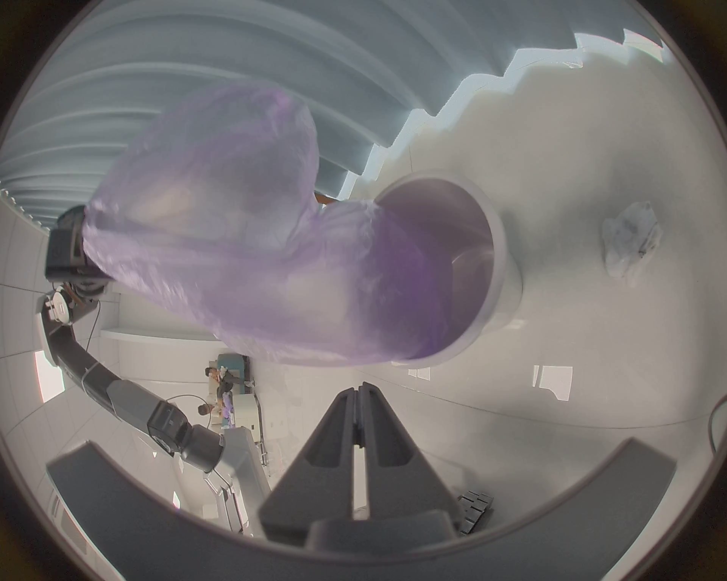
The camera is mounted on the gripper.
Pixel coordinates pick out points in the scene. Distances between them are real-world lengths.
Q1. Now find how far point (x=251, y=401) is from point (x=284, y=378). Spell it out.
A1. sixty-six inches

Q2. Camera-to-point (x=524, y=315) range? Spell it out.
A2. eleven inches

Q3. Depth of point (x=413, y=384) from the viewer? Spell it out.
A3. eighteen inches

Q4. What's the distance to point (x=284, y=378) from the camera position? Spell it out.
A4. fifty-three inches

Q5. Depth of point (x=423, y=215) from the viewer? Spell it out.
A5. eleven inches

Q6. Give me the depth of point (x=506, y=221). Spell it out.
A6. twelve inches

